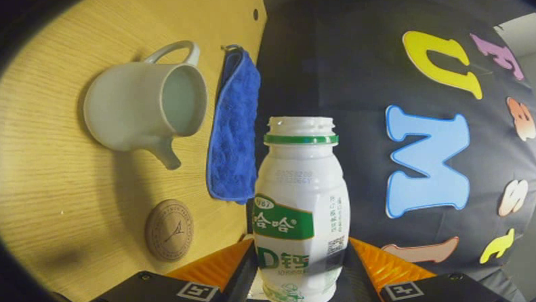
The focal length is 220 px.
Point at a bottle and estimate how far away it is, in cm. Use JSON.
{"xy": [299, 213], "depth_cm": 10.6}
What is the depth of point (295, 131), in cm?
10.3
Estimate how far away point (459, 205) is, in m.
0.499
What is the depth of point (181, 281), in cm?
8.0
